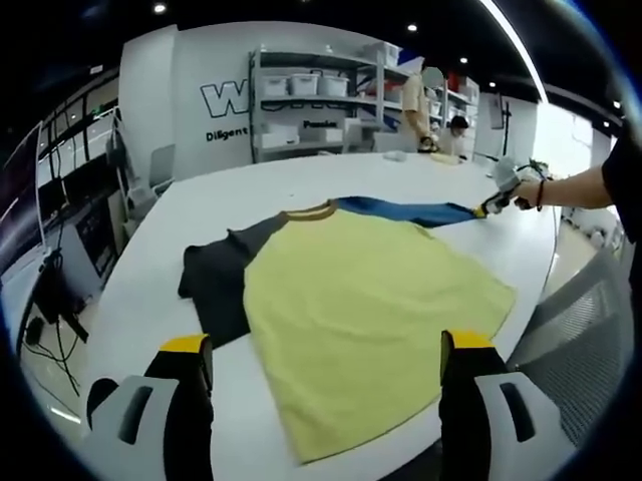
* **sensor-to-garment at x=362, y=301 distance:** 256 mm.
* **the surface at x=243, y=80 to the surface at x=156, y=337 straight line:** 2819 mm.
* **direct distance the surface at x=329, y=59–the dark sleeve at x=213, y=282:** 2789 mm.
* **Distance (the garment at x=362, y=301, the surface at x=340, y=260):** 88 mm.
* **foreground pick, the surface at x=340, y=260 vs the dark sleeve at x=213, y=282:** The dark sleeve at x=213, y=282.
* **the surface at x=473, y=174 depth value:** 990 mm.
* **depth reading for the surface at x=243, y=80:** 1916 mm.
